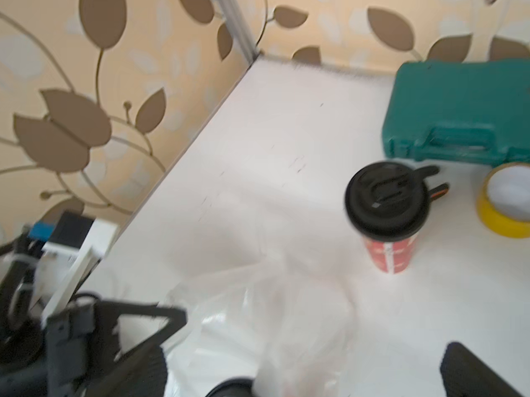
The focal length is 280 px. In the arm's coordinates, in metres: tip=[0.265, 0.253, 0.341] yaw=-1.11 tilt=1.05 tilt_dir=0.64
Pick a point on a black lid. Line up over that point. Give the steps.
Black lid: pixel (385, 191)
Spot straight below the gripper: (378, 381)
Gap right in the picture ≈ 0.040 m
Gap up in the picture ≈ 0.152 m
Picture right, in the arm's axes = (cos(yaw), sin(yaw)) = (cos(-1.11), sin(-1.11)) = (0.445, -0.896)
Picture up, in the arm's axes = (-sin(yaw), cos(yaw)) = (0.896, 0.445)
Move = gap right × picture right + gap up × picture up = 0.040 × (0.445, -0.896) + 0.152 × (0.896, 0.445) = (0.154, 0.032) m
New position = tip + move = (0.265, 0.253) + (0.154, 0.032) = (0.419, 0.285) m
Distance to move = √(0.154² + 0.032²) = 0.157 m
Already lined up (within 0.02 m)? 0.157 ≥ 0.02, so no
